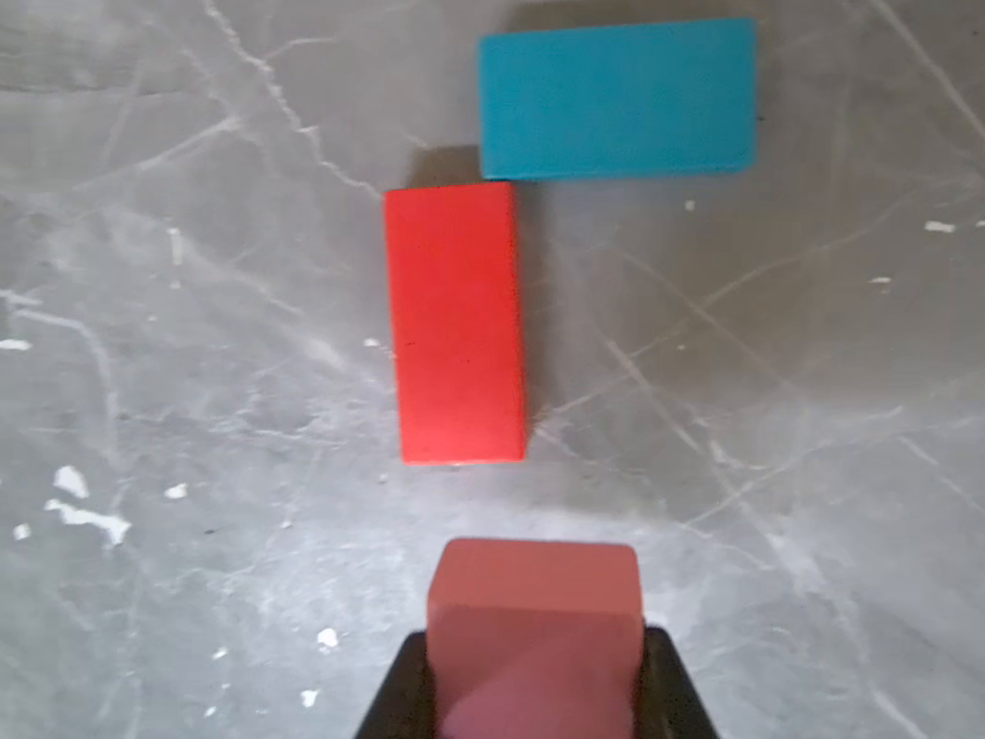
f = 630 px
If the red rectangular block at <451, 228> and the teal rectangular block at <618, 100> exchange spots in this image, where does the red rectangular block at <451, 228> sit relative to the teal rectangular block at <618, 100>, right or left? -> Right.
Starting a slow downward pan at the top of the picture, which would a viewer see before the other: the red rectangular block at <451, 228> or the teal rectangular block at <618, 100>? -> The teal rectangular block.
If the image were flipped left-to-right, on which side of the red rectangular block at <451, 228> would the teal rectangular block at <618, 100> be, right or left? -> Left.
